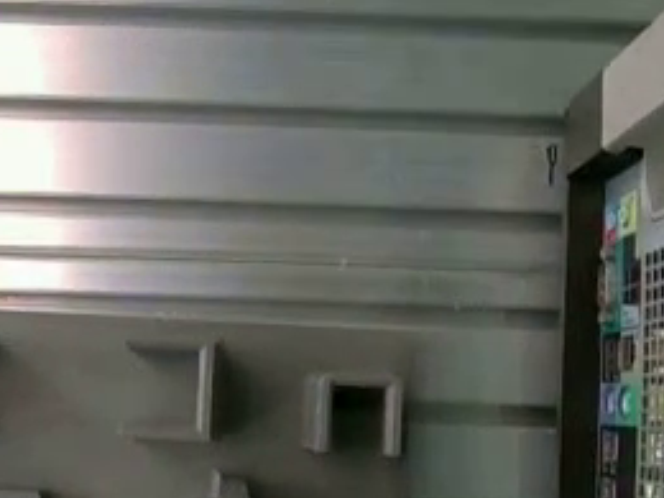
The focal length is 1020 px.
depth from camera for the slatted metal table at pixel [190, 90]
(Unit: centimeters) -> 42.7 centimeters
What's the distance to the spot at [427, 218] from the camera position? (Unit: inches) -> 16.8 inches
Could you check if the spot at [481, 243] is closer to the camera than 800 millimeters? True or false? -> true
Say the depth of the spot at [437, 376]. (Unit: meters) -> 0.417 meters
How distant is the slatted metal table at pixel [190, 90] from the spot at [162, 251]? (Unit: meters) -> 0.067 meters
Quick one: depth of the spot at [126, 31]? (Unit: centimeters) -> 42.8 centimeters
